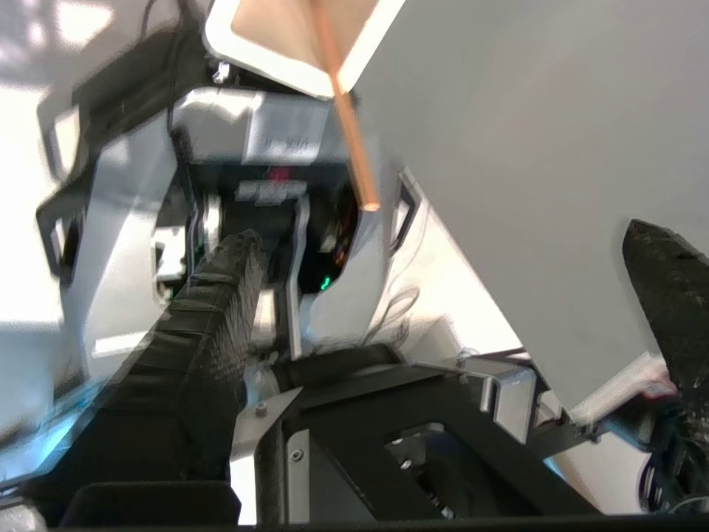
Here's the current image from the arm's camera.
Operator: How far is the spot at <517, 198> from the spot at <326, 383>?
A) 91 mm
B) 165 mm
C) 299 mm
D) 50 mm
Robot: C
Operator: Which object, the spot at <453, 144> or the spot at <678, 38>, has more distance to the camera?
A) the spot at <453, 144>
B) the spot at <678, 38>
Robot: A
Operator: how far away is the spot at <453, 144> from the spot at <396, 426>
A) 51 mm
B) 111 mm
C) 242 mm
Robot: C
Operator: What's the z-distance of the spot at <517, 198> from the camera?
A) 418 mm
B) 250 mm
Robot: B
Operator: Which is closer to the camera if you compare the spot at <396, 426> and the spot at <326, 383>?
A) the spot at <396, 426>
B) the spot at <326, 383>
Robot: A
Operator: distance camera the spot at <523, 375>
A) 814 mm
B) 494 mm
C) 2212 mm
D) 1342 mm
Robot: B
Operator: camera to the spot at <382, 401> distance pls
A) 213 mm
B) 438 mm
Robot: B
